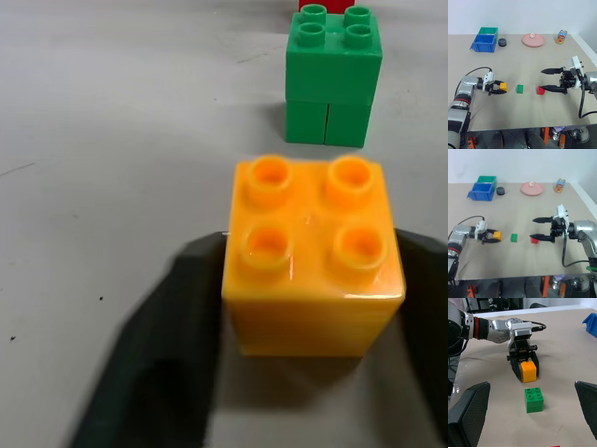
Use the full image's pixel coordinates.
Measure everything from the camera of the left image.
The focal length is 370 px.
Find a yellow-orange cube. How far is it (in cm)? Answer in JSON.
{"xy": [311, 271], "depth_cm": 7.1}
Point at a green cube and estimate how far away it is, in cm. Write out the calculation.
Pixel: (333, 79)
Edge pixels: (286, 52), (382, 56)
Apparent span = sqrt((382 - 286)^2 + (56 - 52)^2) = 96 px
True span: about 3.0 cm
Depth = focal length * true span / apparent span = 370 * 3.0 / 96 = 11.6 cm
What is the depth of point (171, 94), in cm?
16.5
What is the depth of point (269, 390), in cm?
8.2
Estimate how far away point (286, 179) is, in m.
0.081
